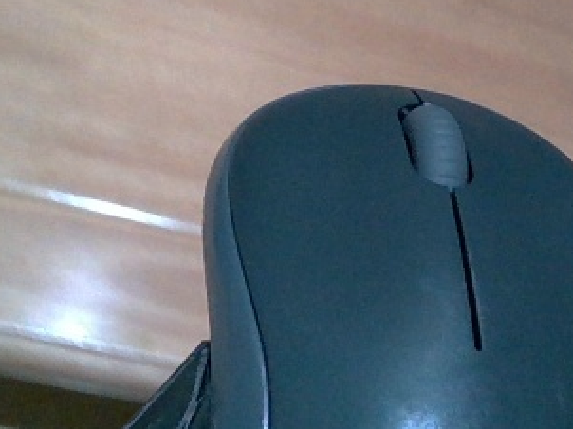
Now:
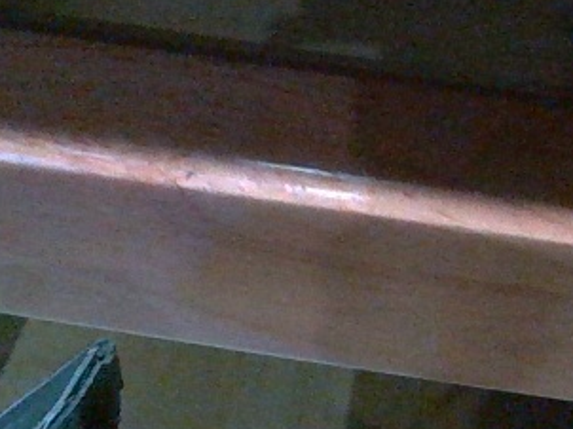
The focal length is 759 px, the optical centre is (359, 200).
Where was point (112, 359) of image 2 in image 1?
on the gripper
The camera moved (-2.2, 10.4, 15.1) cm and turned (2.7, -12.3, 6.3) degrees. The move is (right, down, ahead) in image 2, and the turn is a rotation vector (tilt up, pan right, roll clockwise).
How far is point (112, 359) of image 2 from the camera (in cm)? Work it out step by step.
Match in image 1: it moves with the camera, so can't triangulate
Depth by eye ≈ 9.7 cm
